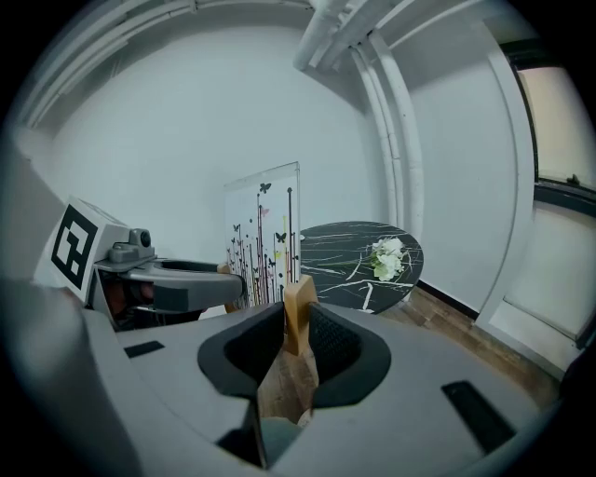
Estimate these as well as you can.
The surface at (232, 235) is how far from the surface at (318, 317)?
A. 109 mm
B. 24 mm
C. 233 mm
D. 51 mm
A.
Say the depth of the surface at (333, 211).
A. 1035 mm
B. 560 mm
A.
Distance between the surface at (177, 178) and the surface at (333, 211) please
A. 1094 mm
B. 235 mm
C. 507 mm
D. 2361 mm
A.
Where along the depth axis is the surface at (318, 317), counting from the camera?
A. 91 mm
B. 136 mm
A.
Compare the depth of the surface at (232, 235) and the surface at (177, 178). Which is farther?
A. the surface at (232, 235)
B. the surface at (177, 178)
B.
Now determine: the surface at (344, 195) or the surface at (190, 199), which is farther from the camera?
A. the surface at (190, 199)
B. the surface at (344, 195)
B.
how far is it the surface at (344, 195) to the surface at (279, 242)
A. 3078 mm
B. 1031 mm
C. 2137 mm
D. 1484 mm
B.
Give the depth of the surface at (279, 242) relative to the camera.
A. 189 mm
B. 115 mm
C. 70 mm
B.
